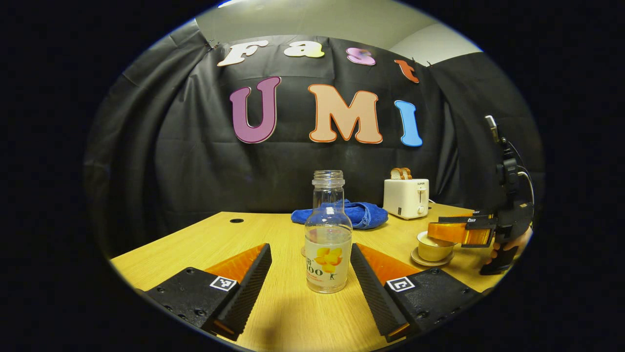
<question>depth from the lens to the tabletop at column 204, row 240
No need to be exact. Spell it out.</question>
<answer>twelve inches</answer>
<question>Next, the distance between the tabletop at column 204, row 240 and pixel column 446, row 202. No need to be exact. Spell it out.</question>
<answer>forty-four inches</answer>
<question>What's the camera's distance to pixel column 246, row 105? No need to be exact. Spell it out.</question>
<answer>twenty-three inches</answer>
